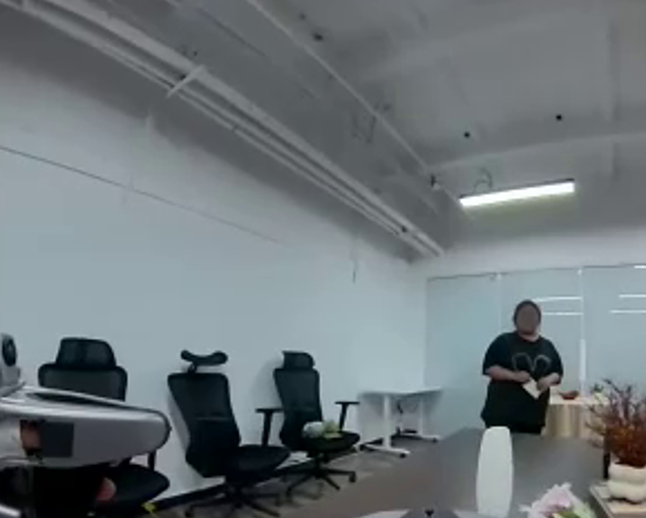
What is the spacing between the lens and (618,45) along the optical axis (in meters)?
2.014

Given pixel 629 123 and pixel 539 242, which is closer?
pixel 629 123

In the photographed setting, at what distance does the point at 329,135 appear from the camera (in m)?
3.711

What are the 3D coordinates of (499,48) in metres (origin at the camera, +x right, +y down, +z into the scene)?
(1.360, -1.913, 2.528)

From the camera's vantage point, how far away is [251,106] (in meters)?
2.419

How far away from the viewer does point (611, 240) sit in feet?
10.315

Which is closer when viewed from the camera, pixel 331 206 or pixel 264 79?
pixel 264 79

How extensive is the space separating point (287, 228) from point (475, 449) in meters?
2.656

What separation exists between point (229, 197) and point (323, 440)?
2096mm

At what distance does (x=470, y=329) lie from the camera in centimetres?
405.7

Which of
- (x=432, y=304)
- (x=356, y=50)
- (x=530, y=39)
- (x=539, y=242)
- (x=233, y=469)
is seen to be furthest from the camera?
(x=432, y=304)

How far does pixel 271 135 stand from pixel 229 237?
857mm

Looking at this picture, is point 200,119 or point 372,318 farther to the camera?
point 372,318

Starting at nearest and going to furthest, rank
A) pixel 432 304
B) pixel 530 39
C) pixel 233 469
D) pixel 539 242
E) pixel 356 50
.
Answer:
pixel 233 469
pixel 530 39
pixel 356 50
pixel 539 242
pixel 432 304

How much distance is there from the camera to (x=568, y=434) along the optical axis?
209.0 cm

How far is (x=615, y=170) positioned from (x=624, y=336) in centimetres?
212.8

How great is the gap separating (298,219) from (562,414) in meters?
3.089

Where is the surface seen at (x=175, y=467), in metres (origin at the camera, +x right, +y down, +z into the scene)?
(-1.112, 1.360, 2.098)

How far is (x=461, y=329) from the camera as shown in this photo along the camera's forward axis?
4.149 m

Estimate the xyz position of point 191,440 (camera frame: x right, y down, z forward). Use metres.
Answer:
(-0.879, 1.069, 1.946)

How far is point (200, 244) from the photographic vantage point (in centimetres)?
267.5

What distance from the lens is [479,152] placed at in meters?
3.578

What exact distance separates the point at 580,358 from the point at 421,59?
355.2cm
